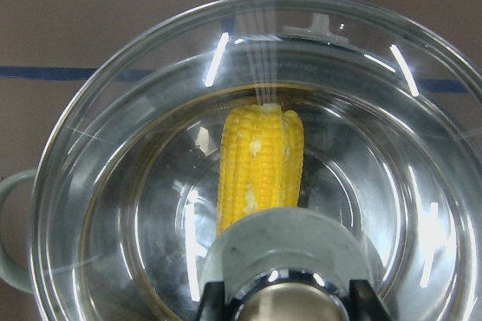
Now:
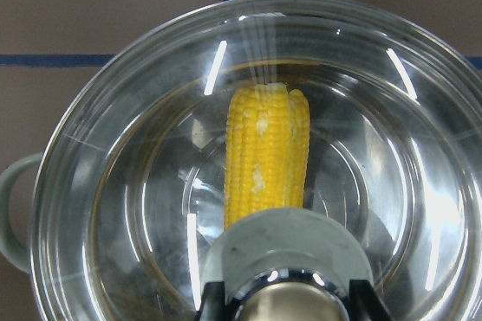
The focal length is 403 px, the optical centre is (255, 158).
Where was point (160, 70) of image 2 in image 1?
[155, 91]
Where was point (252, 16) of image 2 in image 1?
[251, 39]
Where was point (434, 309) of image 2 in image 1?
out of view
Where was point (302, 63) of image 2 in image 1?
[296, 87]
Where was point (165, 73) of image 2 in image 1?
[159, 94]
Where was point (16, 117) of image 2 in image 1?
[12, 128]
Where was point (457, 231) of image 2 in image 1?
[447, 256]
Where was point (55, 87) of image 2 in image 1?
[52, 100]
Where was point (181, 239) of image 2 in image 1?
[173, 254]
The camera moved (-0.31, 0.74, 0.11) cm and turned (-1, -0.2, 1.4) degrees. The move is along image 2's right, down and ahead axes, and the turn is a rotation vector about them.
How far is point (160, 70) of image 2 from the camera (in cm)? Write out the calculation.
Same point in image 1: (155, 91)
Lens distortion: small
Corrected for the turn = (155, 91) rotated by (1, 0.2, -1.4) degrees = (154, 86)
Shift in y = 86 - 70 = 16 px
Pixels from centre = 86 - 158 = -72 px
Depth = (focal length * move down - pixels from centre * move ahead) / shift = (403 * 0.74 - (-72) * 0.11) / 16 = (298.22 - (-7.92)) / 16 = 306.14 / 16 = 19.1 cm
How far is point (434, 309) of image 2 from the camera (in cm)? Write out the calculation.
Same point in image 1: out of view, so can't triangulate
Depth ≈ 23.8 cm
